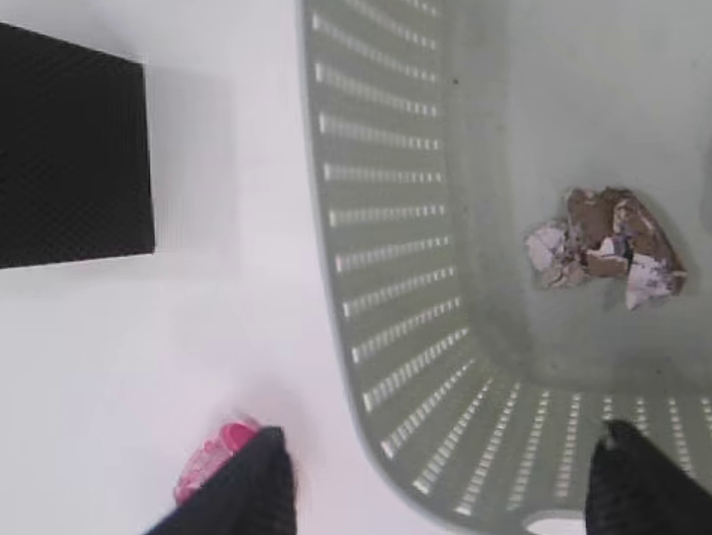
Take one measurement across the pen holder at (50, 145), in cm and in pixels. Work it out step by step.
True size ≈ 7.1 cm
Edge pixels: (64, 41), (64, 262)
Size in the image = 262 − 41 = 221 px
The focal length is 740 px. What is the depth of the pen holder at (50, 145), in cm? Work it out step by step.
Distance from the camera = focal length × true size ÷ size in the image = 740 × 7.1 ÷ 221 = 23.8 cm
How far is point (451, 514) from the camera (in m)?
0.170
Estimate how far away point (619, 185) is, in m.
0.244
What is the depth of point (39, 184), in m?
0.232
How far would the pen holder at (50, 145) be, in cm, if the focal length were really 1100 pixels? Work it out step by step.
Distance from the camera = focal length × true size ÷ size in the image = 1100 × 7.1 ÷ 221 = 35.3 cm
